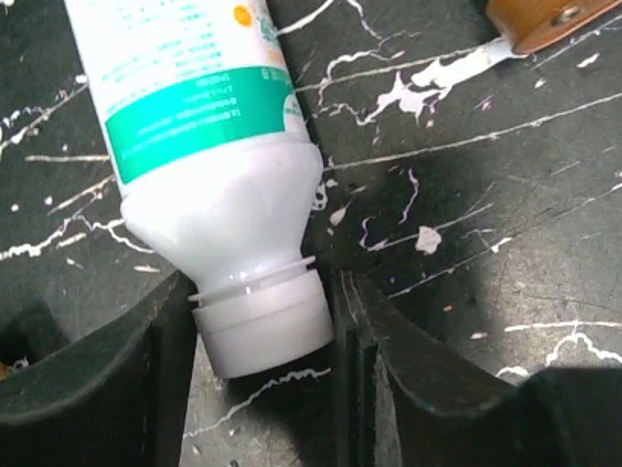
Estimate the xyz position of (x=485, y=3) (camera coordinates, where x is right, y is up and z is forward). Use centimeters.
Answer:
(4.3, 5.6, 14.5)

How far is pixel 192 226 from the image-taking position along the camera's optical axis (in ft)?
0.385

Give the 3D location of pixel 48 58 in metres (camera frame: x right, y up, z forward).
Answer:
(-0.075, 0.050, 0.167)

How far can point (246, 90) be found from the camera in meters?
0.118

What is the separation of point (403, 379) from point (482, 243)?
0.078m

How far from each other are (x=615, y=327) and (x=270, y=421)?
89 mm

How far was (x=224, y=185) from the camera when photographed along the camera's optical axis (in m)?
0.115

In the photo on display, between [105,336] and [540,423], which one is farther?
[105,336]

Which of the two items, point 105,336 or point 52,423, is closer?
point 52,423

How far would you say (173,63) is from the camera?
11.4cm

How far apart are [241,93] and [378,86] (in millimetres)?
46

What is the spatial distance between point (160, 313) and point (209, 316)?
1.7cm

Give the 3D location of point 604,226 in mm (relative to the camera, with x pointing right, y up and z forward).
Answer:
(69, 2, 143)

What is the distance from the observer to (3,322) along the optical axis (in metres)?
0.174

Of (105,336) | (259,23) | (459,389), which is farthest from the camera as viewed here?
(259,23)

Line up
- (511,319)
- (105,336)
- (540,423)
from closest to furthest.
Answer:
(540,423)
(105,336)
(511,319)

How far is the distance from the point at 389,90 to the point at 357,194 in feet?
0.089

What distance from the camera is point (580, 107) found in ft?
0.467

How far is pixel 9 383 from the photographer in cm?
7.6

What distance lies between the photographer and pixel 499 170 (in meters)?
0.146

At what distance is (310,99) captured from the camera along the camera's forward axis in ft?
0.505

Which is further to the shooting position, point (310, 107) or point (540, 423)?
point (310, 107)
